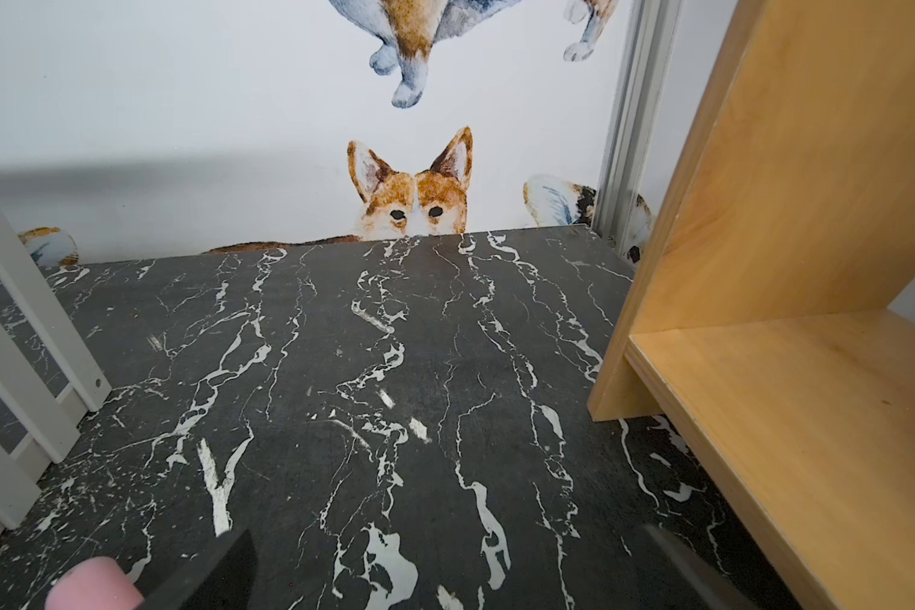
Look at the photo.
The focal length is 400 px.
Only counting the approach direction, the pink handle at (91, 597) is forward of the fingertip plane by 4 centimetres.
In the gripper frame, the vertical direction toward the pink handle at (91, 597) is down.
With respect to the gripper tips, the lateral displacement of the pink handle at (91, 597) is 15 centimetres to the left.
